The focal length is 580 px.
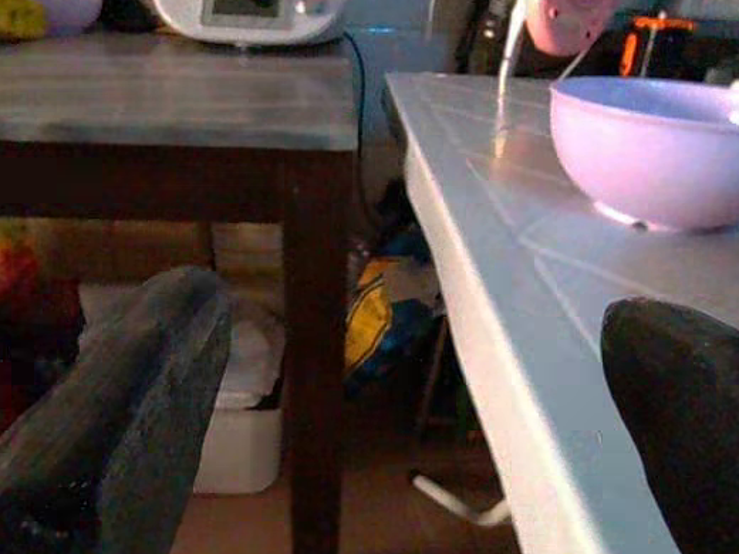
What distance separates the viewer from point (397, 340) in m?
0.87

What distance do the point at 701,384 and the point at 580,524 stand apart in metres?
0.08

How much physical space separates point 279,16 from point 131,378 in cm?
78.5

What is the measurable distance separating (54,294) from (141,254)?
0.19 m

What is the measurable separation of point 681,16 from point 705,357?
0.84 m

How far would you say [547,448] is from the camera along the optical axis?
16.3cm

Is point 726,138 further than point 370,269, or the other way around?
point 370,269

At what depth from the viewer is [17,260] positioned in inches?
40.21

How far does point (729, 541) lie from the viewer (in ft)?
0.22

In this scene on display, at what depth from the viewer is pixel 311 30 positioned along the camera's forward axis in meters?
0.76

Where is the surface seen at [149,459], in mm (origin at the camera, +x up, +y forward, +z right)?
(-21, 68, -26)

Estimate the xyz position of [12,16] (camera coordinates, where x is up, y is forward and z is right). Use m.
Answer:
(0.333, 0.735, -0.456)

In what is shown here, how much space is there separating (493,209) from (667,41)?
506mm

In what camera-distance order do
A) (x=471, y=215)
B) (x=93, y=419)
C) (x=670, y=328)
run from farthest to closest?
(x=471, y=215)
(x=670, y=328)
(x=93, y=419)

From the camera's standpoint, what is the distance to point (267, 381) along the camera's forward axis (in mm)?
879

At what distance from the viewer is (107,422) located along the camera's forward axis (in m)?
0.06

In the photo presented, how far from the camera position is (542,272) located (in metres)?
0.26

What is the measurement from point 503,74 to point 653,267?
1.807 feet

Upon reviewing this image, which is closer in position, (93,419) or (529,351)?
(93,419)

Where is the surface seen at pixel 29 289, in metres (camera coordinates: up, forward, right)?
(-0.022, 1.045, -0.613)

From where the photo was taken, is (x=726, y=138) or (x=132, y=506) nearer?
(x=132, y=506)

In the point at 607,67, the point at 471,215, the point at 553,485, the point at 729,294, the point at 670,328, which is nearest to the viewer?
the point at 670,328

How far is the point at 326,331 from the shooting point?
0.57m
